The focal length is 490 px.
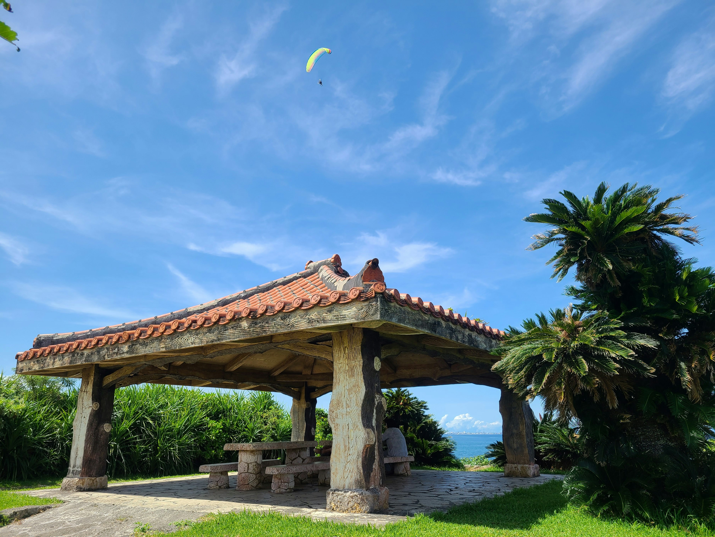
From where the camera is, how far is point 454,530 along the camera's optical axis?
5.08 metres

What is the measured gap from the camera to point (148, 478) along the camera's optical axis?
12.1 m

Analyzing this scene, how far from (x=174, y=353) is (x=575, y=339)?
18.9 feet

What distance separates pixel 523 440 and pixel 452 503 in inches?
137

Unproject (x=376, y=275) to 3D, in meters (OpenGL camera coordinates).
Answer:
(0.23, -0.08, -5.94)

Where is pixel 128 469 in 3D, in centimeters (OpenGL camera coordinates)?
(-580, -509, -1241)

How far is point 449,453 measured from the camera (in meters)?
14.8

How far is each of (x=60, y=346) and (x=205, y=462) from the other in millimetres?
6893

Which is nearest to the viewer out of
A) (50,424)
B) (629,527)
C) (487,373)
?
(629,527)

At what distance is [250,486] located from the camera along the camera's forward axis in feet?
29.2

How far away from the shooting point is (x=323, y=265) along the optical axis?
350 inches

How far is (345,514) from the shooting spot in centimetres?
572

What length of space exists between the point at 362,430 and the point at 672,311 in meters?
3.95

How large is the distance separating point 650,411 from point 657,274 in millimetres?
1660

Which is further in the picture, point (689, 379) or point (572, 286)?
point (572, 286)

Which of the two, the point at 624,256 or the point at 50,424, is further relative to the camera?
the point at 50,424

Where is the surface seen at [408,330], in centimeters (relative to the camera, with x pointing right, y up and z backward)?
(63, -76, -606)

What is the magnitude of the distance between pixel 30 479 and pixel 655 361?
13230mm

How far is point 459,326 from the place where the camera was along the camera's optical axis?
6895 millimetres

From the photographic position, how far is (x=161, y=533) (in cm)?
541

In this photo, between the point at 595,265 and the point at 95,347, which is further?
the point at 95,347

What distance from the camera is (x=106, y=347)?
26.5 feet

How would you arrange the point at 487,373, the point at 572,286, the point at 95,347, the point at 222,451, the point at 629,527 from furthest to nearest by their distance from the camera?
the point at 222,451, the point at 487,373, the point at 95,347, the point at 572,286, the point at 629,527
